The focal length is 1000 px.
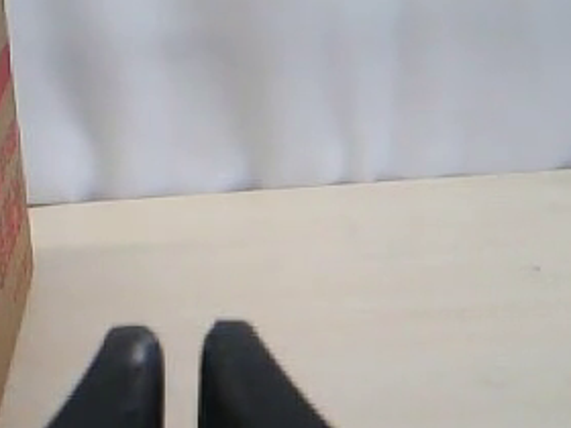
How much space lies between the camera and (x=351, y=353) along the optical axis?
0.53 m

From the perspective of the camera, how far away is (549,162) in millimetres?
726

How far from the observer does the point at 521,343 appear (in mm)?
539

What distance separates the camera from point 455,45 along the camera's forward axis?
67.8 cm

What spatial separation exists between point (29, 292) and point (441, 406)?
0.25m

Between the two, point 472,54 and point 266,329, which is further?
point 472,54

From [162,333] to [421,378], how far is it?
0.14m

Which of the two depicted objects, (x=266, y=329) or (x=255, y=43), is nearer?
(x=266, y=329)

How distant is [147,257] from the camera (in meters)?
0.62

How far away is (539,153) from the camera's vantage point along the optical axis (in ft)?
2.37

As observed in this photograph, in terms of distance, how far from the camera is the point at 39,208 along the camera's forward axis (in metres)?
0.69

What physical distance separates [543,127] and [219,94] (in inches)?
8.69

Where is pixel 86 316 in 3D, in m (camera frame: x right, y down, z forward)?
(-0.112, 0.059, 0.564)

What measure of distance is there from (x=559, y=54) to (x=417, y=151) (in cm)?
11.0

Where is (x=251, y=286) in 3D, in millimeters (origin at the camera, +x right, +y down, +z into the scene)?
(-20, 42, 591)

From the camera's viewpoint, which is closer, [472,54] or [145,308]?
[145,308]

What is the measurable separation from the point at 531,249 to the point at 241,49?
21.8 centimetres

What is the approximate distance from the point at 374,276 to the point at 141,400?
1.673 ft

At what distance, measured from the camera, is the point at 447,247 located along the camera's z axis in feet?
2.06

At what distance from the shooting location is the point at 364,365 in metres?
0.52

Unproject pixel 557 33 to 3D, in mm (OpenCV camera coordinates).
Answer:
(175, -118, 682)
